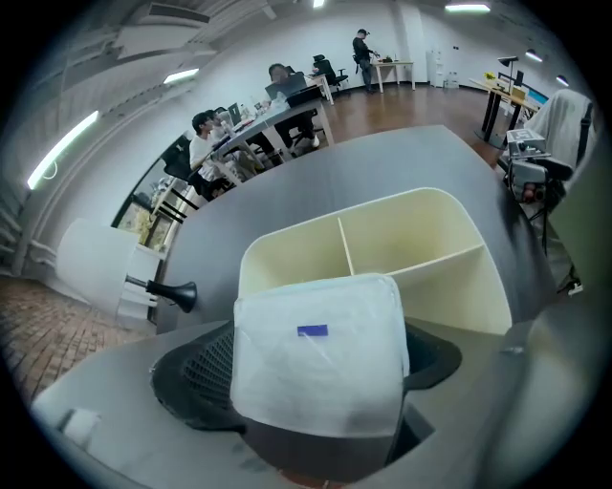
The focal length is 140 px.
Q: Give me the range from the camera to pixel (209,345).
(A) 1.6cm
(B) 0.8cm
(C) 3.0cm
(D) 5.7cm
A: (D) 5.7cm
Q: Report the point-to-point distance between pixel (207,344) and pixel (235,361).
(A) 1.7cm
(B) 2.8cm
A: (B) 2.8cm
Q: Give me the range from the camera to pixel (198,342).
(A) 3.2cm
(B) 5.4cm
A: (B) 5.4cm
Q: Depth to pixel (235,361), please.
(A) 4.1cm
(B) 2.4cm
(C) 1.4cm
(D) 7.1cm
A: (D) 7.1cm
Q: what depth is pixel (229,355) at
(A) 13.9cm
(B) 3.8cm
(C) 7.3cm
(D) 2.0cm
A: (C) 7.3cm
